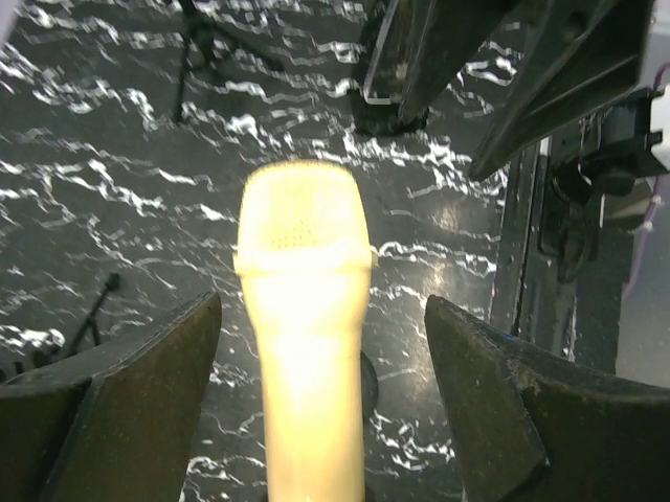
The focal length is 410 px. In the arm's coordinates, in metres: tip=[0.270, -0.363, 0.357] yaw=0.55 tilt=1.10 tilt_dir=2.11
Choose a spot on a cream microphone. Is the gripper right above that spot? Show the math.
Cream microphone: at (306, 260)
Spot straight below the gripper: (322, 304)
Offset right in the picture ≈ -0.005 m
Offset up in the picture ≈ 0.009 m
Picture right, in the arm's axes = (cos(yaw), sin(yaw)) = (cos(0.55), sin(0.55)) = (0.853, 0.523)
Picture up, in the arm's axes = (-sin(yaw), cos(yaw)) = (-0.523, 0.853)
Move = offset right × picture right + offset up × picture up = -0.005 × (0.853, 0.523) + 0.009 × (-0.523, 0.853) = (-0.009, 0.005) m
Target = tip + move = (0.270, -0.363) + (-0.009, 0.005) = (0.261, -0.358) m
Distance to move = √((-0.009)² + 0.005²) = 0.010 m
Lined up (within 0.02 m)? 0.010 < 0.02, so yes
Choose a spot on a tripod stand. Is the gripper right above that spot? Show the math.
Tripod stand: at (201, 30)
Spot straight below the gripper: (322, 304)
Offset right in the picture ≈ -0.138 m
Offset up in the picture ≈ 0.334 m
Picture right, in the arm's axes = (cos(yaw), sin(yaw)) = (cos(0.55), sin(0.55)) = (0.853, 0.523)
Picture up, in the arm's axes = (-sin(yaw), cos(yaw)) = (-0.523, 0.853)
Move = offset right × picture right + offset up × picture up = -0.138 × (0.853, 0.523) + 0.334 × (-0.523, 0.853) = (-0.292, 0.213) m
Target = tip + move = (0.270, -0.363) + (-0.292, 0.213) = (-0.022, -0.150) m
Distance to move = √((-0.292)² + 0.213²) = 0.361 m
Lined up (within 0.02 m)? 0.361 ≥ 0.02, so no
